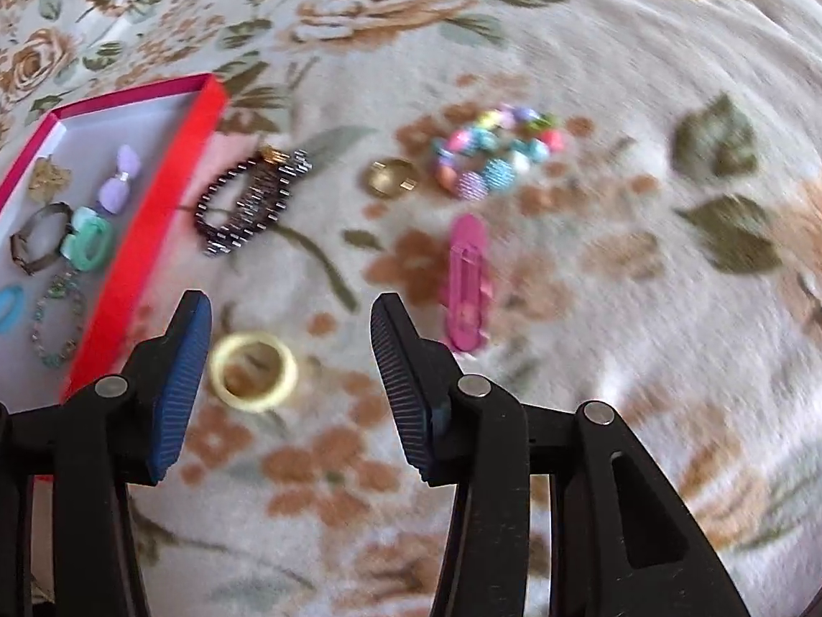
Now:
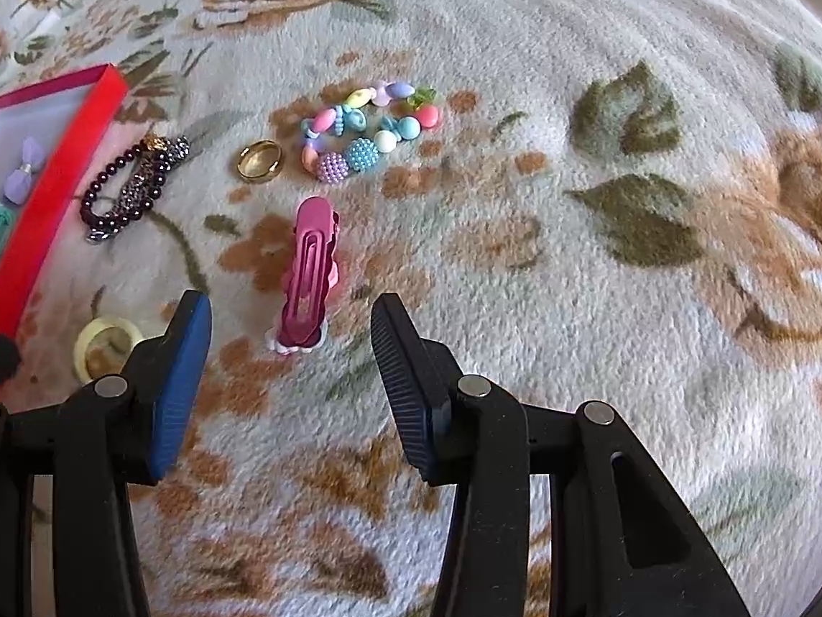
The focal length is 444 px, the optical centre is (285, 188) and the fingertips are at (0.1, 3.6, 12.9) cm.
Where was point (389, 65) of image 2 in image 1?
[508, 89]
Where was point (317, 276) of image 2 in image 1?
[475, 288]
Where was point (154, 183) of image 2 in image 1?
[276, 196]
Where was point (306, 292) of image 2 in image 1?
[467, 304]
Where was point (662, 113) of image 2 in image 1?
[742, 140]
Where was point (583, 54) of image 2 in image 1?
[676, 85]
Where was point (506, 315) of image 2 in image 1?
[636, 317]
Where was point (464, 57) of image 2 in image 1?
[575, 83]
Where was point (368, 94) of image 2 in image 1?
[496, 116]
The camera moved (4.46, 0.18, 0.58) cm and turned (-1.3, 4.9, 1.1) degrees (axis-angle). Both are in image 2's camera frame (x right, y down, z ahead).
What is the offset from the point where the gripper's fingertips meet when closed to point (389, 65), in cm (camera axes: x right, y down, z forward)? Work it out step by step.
Same point in image 1: (508, 89)
Lens distortion: too large to triangulate
Estimated depth ~ 20.7 cm
Right of the camera ~ 5.1 cm
Down from the camera ~ -6.0 cm
From the fingertips = (right, down, depth) - fingertips = (5.1, -6.0, 20.7) - (0.1, 3.6, 12.9) = (5.0, -9.6, 7.8) cm
Between the fingers? no
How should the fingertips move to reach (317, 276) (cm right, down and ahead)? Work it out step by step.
Same point in image 1: (475, 288)
Lens distortion: too large to triangulate
Estimated depth ~ 14.6 cm
Right of the camera = (x - centre x) * depth / focal length = (317 - 285) * 14.6 / 444 = 1.1 cm
Down from the camera = (y - centre y) * depth / focal length = (276 - 188) * 14.6 / 444 = 2.9 cm
From the fingertips = (right, down, depth) - fingertips = (1.1, 2.9, 14.6) - (0.1, 3.6, 12.9) = (1.0, -0.7, 1.7) cm
Between the fingers? no
